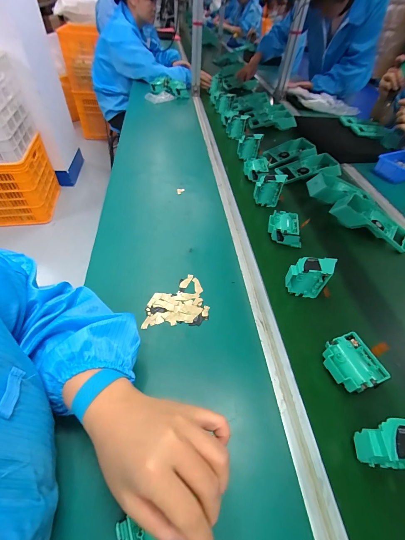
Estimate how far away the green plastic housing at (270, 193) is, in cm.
66.0
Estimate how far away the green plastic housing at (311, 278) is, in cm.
46.8
